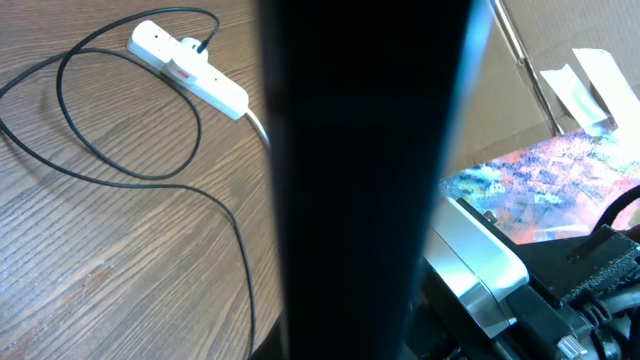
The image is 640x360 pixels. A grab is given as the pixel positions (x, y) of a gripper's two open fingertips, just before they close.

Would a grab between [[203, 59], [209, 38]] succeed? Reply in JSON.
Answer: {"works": true}

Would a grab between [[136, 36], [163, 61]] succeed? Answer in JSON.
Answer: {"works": false, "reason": "too_narrow"}

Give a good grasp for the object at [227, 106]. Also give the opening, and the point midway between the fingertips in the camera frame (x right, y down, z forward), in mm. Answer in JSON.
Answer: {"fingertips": [[193, 33], [216, 53]], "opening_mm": 43, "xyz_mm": [-182, -215, 507]}

